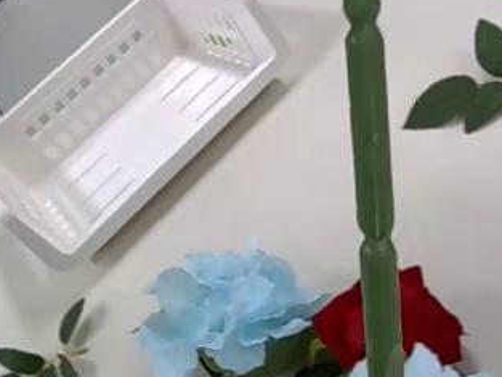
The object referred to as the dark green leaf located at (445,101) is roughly 7 cm long.
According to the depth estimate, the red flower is 39 cm from the camera.
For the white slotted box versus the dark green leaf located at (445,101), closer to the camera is the dark green leaf.
